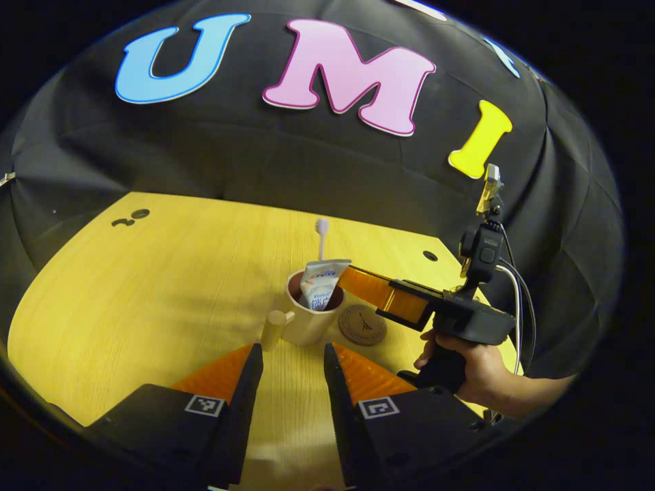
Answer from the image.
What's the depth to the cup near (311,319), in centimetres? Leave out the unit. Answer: 24.1
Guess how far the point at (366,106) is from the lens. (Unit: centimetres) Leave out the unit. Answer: 38.1
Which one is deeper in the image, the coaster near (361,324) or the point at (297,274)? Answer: coaster near (361,324)
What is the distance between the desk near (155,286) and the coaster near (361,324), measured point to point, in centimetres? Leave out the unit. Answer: 35.4
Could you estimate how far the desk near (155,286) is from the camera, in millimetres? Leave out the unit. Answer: 269
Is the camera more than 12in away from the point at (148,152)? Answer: Yes
